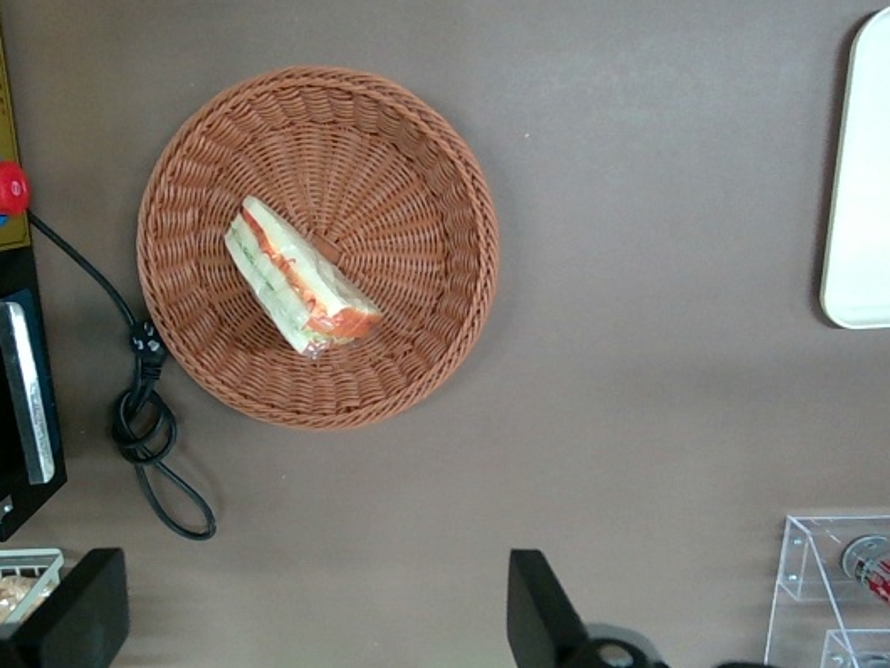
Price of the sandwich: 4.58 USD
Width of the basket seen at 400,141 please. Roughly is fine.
~0.29 m
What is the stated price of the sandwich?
The stated price of the sandwich is 4.58 USD.
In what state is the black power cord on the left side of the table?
Coiled and loosely knotted
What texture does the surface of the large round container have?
It has a woven wicker texture that radiates outward from its centre.
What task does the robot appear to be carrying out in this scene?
The robot appears to be picking up a food item from a container or placing it into one.
